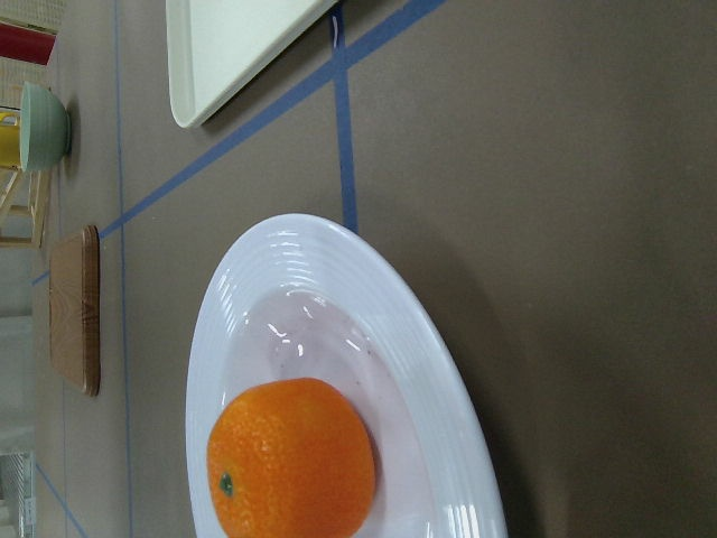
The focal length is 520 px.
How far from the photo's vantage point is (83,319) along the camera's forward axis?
646mm

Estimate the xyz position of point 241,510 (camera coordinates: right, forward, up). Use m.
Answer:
(-0.043, 0.189, -0.089)

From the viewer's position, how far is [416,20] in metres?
0.203

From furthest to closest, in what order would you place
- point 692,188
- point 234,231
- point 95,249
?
point 95,249 > point 234,231 > point 692,188

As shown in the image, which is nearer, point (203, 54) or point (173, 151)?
point (203, 54)

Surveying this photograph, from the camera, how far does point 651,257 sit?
0.135 meters

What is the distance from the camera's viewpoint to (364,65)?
0.228 meters

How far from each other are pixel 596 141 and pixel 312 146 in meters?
0.150

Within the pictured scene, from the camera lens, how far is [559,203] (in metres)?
0.155

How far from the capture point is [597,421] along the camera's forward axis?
146 millimetres

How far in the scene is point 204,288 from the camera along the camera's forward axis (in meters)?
0.375

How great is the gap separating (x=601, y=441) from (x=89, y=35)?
0.780 metres

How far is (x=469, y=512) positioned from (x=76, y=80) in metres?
0.832

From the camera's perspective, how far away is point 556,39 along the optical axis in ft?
0.512

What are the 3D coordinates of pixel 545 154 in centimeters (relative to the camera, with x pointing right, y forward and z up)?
(5.7, 15.9, 3.5)

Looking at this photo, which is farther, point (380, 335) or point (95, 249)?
point (95, 249)

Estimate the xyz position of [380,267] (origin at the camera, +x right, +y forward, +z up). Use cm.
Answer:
(0.7, 16.5, 0.0)

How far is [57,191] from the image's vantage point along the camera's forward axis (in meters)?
0.900

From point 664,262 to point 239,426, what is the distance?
15.4 centimetres

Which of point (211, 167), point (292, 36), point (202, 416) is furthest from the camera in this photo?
point (211, 167)

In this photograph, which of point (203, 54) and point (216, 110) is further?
point (203, 54)

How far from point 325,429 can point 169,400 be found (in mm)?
286

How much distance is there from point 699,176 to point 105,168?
62.9cm
